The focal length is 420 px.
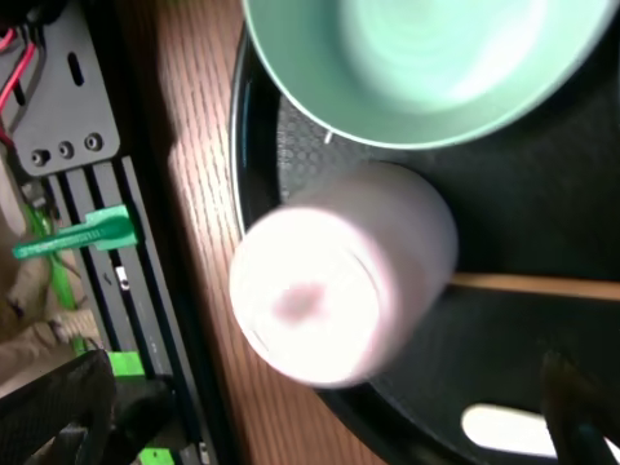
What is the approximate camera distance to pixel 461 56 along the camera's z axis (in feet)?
0.560

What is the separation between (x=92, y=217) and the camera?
230 millimetres

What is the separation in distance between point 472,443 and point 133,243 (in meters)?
0.205

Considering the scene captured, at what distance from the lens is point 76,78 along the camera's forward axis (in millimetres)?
208

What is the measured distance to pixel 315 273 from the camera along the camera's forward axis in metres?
0.122

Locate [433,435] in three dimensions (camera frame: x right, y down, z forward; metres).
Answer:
(0.065, 0.106, 0.216)

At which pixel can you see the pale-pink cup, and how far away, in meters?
[337,277], 0.120 meters

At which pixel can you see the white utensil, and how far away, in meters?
[505,430], 0.200 meters

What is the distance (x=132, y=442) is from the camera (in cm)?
23.1

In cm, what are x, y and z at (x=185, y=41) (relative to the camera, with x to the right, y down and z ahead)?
(-6.2, -9.5, 21.1)

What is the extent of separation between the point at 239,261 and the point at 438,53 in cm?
12.1

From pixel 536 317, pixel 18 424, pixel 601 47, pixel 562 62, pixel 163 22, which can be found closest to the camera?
pixel 18 424

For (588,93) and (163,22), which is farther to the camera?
(163,22)

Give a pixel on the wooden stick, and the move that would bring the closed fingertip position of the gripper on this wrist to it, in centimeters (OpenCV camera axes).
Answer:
(589, 291), offset (11.8, -0.9, 8.2)

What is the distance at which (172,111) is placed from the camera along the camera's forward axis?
0.731 ft

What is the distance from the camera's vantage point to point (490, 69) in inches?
6.59

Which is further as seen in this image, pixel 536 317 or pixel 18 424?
pixel 536 317

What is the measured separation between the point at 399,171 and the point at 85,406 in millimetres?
144

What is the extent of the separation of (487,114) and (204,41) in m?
0.141

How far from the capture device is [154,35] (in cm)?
21.5
